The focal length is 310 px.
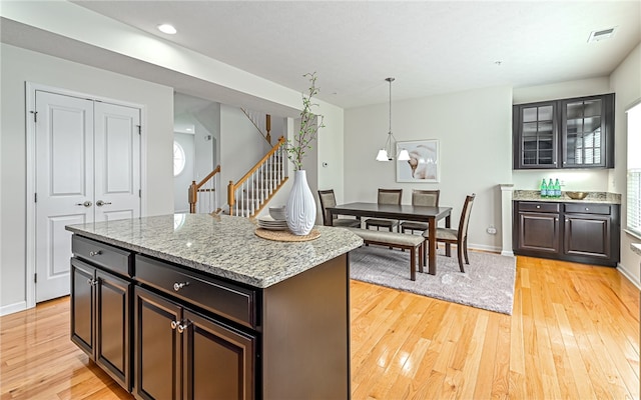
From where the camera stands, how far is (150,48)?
3.14 m

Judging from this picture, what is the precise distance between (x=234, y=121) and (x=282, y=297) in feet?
21.1

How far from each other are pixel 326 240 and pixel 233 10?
2312 mm

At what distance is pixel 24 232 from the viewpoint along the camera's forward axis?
2.91m

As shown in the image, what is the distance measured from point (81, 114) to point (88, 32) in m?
0.90

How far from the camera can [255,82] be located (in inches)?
175

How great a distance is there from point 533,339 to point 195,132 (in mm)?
8867

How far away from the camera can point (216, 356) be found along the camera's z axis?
3.90 ft

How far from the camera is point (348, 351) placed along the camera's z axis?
1.58 meters

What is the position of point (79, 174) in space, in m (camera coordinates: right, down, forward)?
(-2.49, -0.26, 3.25)

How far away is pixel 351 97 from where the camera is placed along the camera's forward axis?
5613 mm

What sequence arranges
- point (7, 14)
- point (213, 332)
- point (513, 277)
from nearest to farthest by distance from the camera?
1. point (213, 332)
2. point (7, 14)
3. point (513, 277)

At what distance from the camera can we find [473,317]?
2695 millimetres

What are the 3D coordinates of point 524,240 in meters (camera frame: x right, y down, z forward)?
(3.05, 0.61, 4.71)

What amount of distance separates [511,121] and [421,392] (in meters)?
4.57

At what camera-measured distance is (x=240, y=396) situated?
1110mm

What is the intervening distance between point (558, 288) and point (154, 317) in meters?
3.86

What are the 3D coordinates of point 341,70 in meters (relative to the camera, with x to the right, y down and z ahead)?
(0.28, -1.74, 4.23)

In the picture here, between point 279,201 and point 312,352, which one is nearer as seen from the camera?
point 312,352

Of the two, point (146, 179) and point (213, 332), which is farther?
point (146, 179)

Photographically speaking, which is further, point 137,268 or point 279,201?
point 279,201

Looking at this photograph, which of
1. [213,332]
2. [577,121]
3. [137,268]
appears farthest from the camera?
[577,121]

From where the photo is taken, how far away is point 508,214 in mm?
4863
